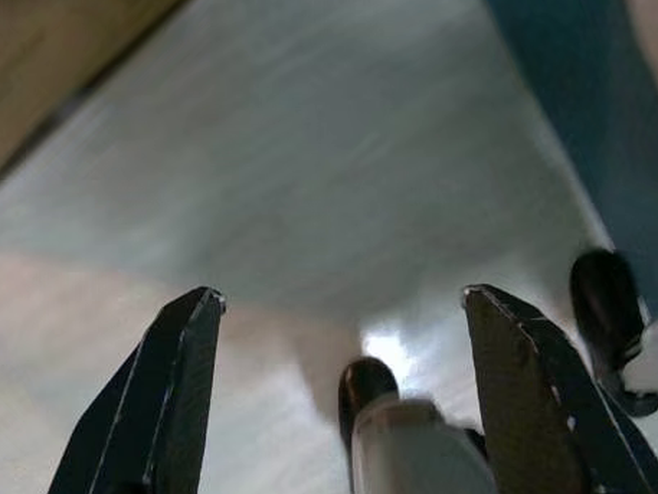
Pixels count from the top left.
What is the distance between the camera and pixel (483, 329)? 109 millimetres.
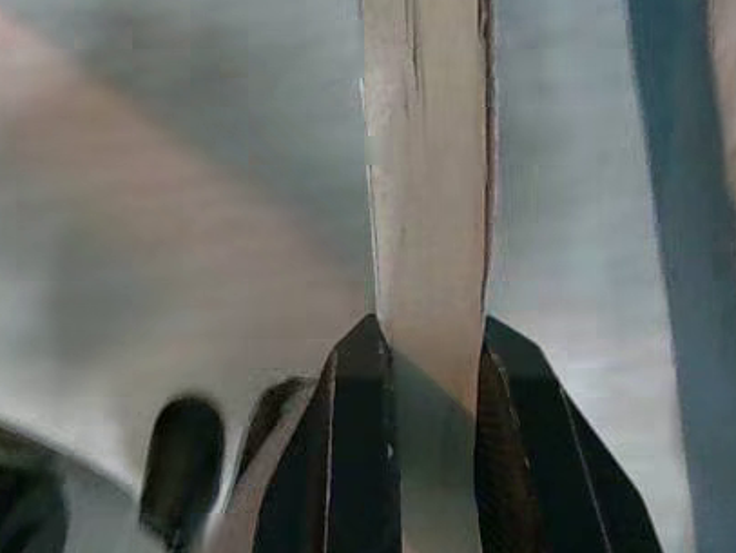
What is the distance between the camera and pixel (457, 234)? 90 millimetres.
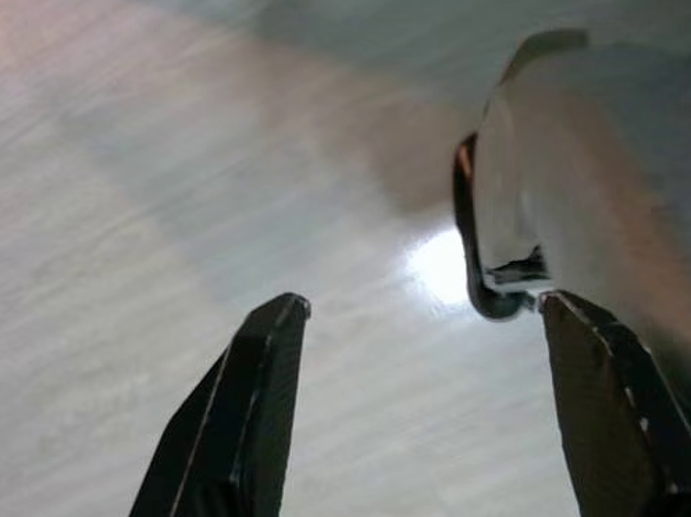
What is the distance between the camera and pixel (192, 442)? 73 millimetres.
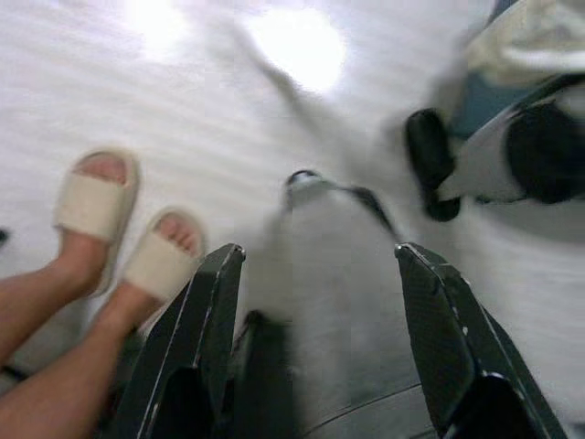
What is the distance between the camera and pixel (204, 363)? 70 millimetres.
